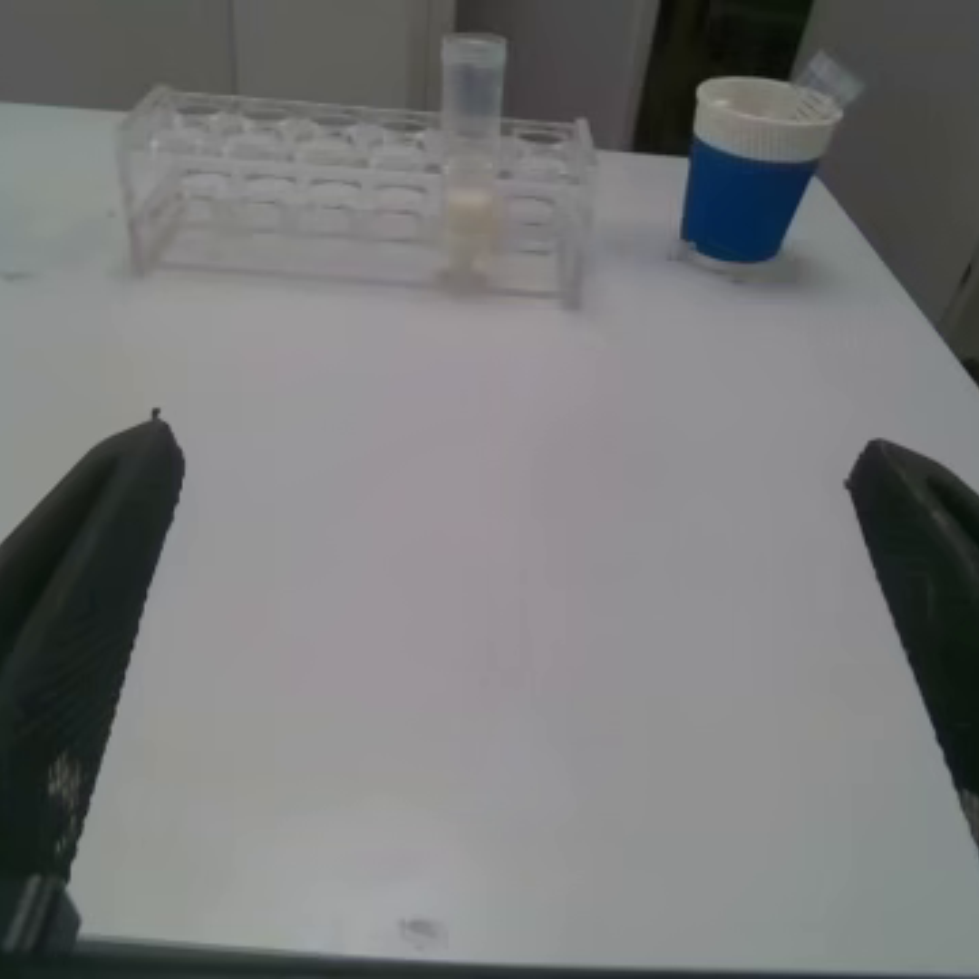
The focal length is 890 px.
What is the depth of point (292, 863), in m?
0.233
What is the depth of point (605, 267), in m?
0.508
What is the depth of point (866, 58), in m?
1.388
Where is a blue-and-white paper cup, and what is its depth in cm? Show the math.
Pixel: (765, 121)
Edges: (750, 263), (772, 79)
Span in the image = √((772 - 750)² + (263 - 79)²) = 185 px
True span ≈ 10.1 cm
Depth = focal length · true span / span in the image = 890 · 10.1 / 185 = 48.6 cm
